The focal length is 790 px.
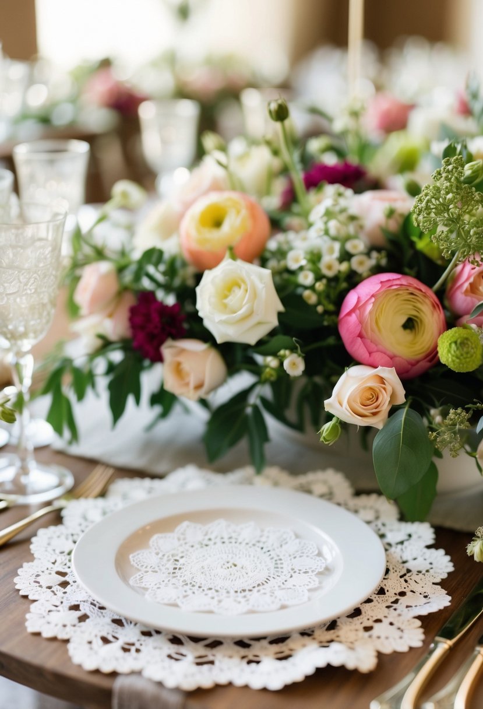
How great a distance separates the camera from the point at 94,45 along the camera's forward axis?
4.30 metres

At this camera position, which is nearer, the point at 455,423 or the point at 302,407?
the point at 455,423

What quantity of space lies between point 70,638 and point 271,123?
113cm

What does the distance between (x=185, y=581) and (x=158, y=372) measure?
1.12 ft

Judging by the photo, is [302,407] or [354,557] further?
[302,407]

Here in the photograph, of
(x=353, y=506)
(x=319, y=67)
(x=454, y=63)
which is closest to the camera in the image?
(x=353, y=506)

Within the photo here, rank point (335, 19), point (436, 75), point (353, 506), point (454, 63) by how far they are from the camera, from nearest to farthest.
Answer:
point (353, 506) → point (436, 75) → point (454, 63) → point (335, 19)

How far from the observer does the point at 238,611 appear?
59 cm

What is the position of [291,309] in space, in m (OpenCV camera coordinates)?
(0.05, -0.05, 0.80)

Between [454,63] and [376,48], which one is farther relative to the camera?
[376,48]

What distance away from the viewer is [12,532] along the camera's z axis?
2.36ft

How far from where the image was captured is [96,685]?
1.75 ft

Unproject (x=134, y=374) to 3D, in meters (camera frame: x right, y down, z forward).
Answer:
(-0.12, 0.02, 0.88)

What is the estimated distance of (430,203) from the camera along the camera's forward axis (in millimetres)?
652

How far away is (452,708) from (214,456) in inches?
14.9

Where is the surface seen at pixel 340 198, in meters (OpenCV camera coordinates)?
(0.11, -0.17, 0.88)

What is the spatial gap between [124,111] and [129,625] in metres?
2.60

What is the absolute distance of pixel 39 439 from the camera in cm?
93

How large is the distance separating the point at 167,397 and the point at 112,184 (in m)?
2.16

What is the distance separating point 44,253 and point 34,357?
1.40 feet

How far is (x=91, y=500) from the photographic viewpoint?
78cm

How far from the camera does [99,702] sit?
538 mm

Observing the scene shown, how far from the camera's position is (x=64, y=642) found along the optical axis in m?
0.58
